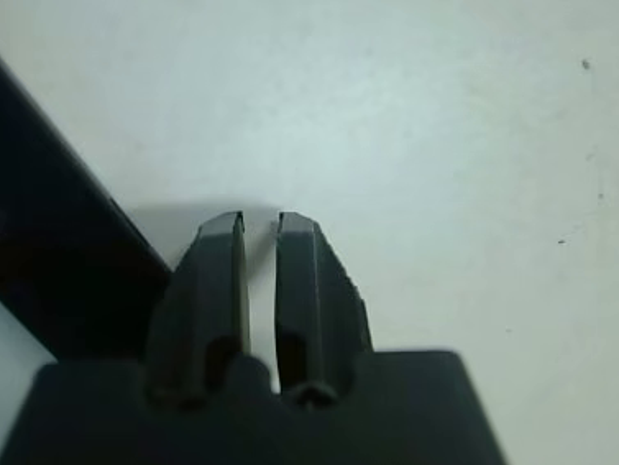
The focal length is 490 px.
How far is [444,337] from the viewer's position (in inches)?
5.74

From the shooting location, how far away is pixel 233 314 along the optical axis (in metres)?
0.078

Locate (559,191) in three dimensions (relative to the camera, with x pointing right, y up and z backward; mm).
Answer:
(70, 12, -147)

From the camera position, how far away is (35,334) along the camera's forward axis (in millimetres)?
95

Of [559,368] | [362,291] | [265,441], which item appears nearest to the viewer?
[265,441]

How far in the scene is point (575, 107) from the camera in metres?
0.141

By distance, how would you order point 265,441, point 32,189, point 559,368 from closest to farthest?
point 265,441, point 32,189, point 559,368

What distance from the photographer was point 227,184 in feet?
0.370

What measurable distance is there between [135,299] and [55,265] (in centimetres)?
1.7

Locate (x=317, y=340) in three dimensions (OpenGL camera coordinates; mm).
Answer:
(1, -16, -72)

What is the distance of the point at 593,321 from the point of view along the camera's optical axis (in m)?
0.165

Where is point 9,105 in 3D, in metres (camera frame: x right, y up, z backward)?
(-0.053, 0.023, -0.082)

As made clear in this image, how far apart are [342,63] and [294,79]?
1.2 cm

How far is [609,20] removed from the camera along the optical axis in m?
0.138

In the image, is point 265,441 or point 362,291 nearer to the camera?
point 265,441

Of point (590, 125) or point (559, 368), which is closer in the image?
point (590, 125)

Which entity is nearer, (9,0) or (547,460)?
(9,0)

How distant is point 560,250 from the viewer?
15.2 centimetres

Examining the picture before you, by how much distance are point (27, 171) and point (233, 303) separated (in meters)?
0.046

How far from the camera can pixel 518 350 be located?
0.515ft

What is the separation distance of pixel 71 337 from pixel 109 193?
0.105ft

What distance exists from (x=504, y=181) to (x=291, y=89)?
0.066 metres
